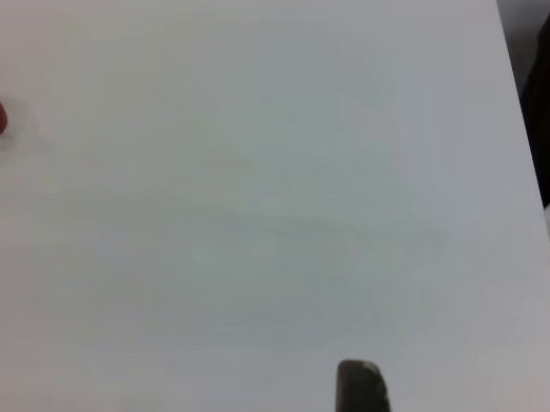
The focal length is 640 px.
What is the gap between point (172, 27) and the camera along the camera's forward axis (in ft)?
2.059

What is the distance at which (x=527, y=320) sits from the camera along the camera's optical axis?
1.655 feet

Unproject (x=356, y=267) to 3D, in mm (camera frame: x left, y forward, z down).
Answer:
(-65, 511, 49)

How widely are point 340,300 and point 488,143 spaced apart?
21.9cm

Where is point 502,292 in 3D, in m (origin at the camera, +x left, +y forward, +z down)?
(-0.180, 0.515, 0.069)

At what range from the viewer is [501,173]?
58.0 centimetres

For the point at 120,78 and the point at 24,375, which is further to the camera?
the point at 120,78

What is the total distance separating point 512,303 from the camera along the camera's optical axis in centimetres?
51.1

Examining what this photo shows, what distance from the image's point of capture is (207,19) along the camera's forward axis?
64.0cm

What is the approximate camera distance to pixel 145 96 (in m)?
0.578

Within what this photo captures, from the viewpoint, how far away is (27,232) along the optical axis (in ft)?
1.611

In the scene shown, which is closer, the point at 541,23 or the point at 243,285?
the point at 243,285

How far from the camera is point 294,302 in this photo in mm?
488

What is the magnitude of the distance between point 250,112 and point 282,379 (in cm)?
24.7

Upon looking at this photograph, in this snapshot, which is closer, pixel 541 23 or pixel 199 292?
pixel 199 292

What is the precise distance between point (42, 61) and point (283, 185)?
249mm

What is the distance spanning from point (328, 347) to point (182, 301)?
0.113 m

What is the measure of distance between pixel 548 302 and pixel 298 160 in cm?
23.2

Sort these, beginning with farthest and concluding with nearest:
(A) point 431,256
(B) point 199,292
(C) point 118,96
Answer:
(C) point 118,96
(A) point 431,256
(B) point 199,292

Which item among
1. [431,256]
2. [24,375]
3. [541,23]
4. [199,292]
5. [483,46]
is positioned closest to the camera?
[24,375]

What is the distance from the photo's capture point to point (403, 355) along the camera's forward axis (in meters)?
0.476

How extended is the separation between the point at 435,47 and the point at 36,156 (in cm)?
39.7

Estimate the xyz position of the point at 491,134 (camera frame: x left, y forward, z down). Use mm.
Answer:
(-199, 604, -66)
